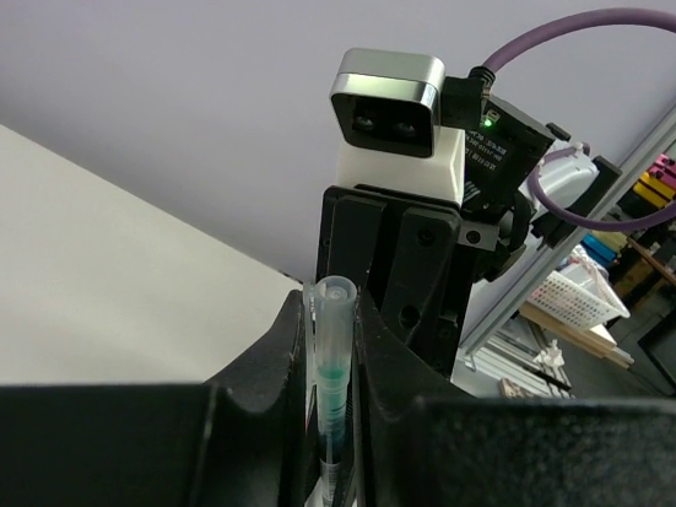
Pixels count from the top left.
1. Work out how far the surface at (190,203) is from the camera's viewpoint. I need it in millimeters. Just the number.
831
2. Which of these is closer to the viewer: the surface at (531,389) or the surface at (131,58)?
surface at (131,58)
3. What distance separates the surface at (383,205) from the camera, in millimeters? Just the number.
200
